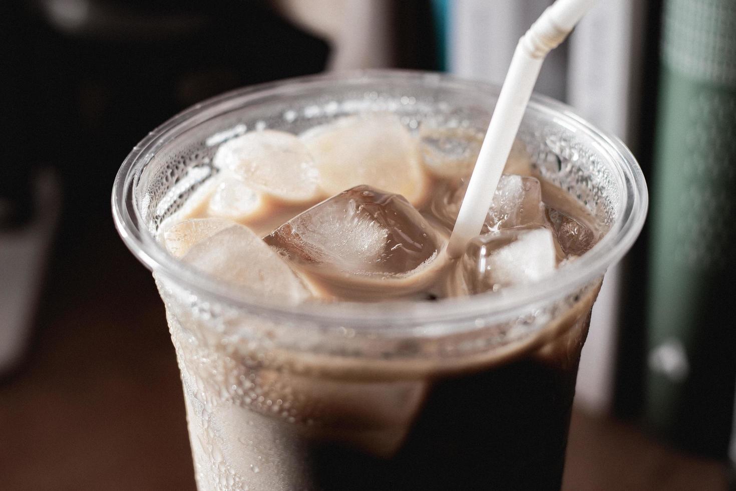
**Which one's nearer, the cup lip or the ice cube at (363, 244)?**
The cup lip is nearer.

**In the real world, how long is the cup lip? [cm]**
8.9 cm end to end.

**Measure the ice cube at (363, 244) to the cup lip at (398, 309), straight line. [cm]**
It's about 5.1 cm.

